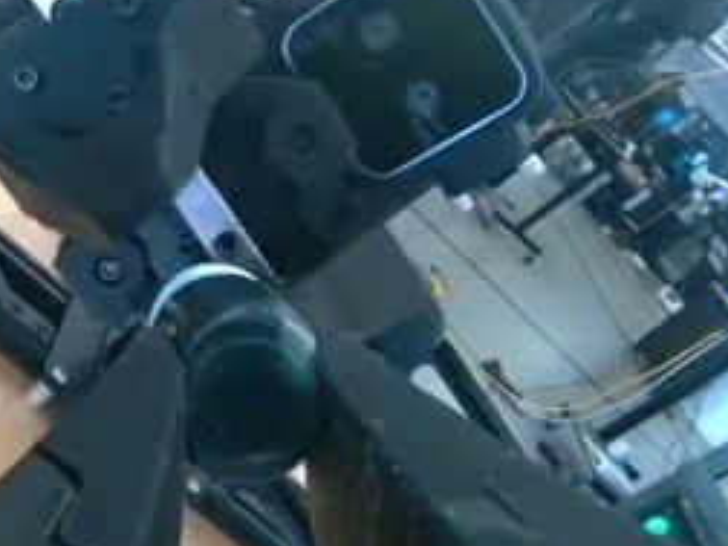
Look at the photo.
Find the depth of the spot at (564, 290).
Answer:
474.1 cm
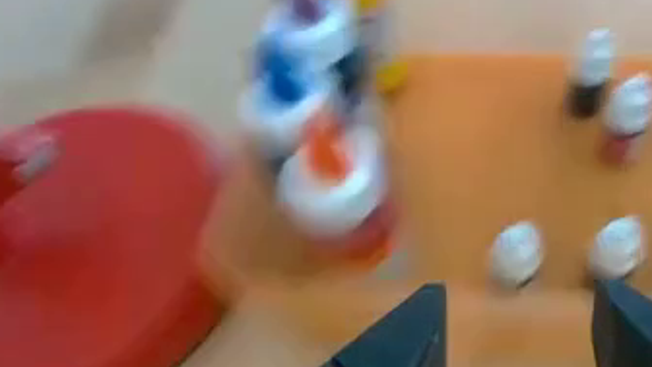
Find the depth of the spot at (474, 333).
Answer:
23.9 cm
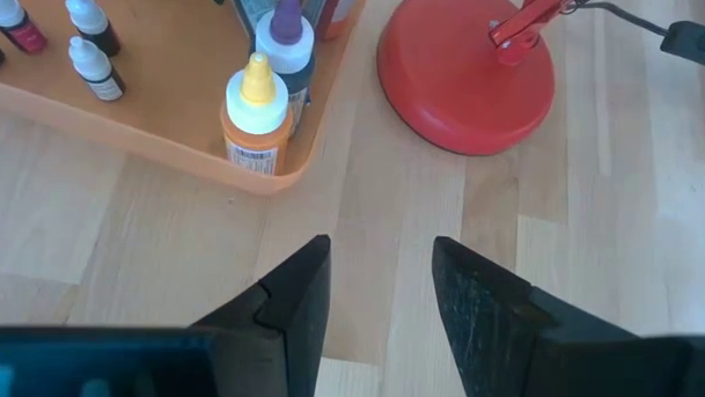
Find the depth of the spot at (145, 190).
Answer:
23.1 cm
